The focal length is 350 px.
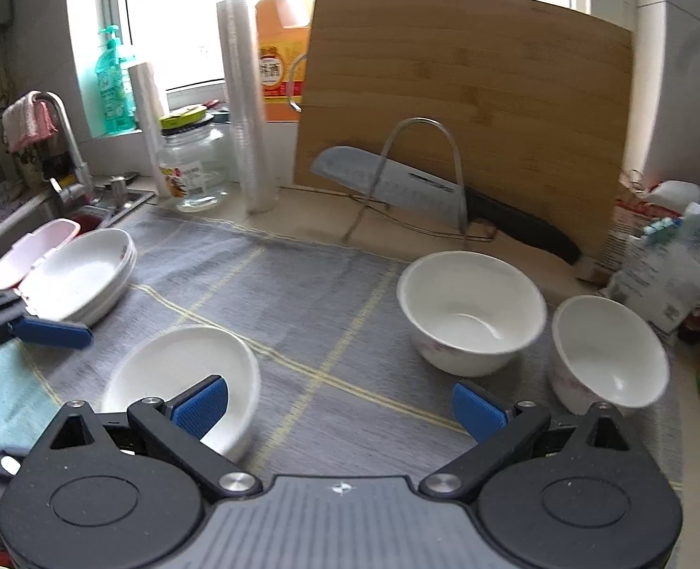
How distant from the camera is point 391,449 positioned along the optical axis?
0.215 meters

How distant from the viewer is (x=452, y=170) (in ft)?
1.047

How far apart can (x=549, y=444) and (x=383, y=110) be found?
338 millimetres

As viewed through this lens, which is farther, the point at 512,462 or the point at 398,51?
the point at 398,51

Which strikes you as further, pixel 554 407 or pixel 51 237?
pixel 51 237

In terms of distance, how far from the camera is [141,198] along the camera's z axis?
1.760 feet

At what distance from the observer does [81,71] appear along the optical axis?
21.38 inches

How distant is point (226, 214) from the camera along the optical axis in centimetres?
47.4

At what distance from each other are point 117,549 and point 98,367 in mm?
310

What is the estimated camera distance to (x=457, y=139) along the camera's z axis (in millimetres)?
310

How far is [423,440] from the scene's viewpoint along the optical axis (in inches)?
8.61

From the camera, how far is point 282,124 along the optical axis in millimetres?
454

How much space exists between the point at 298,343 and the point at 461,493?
24.4 centimetres

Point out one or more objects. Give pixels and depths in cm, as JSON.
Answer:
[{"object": "sink", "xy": [90, 213], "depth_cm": 55.8}]

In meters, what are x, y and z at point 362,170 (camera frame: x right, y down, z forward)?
(0.014, -0.121, 0.356)

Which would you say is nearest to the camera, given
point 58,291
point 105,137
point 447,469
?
point 447,469

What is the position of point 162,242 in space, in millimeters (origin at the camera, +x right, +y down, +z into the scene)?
(-256, -60, 426)

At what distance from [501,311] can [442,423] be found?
110 mm
